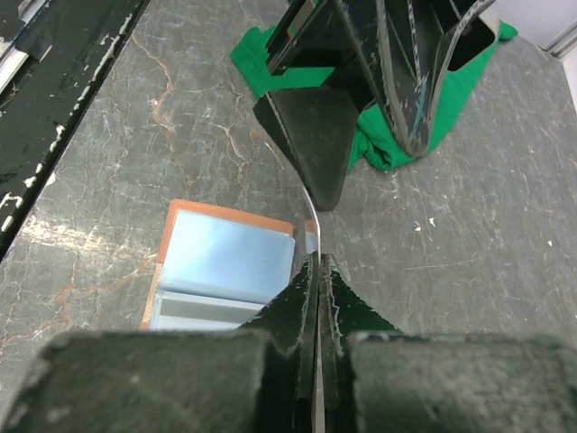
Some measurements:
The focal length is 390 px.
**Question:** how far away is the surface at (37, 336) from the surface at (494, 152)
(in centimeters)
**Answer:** 54.9

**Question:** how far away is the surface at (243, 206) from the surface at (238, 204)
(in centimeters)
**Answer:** 0.5

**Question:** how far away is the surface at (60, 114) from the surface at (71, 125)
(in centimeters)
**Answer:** 1.1

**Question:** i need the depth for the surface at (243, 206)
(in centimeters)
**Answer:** 34.8

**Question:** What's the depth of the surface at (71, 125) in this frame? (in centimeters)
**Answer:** 32.5

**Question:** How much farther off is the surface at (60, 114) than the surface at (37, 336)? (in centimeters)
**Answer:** 6.4

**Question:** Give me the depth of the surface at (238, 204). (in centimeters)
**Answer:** 34.7

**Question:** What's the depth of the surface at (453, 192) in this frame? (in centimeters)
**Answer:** 45.8

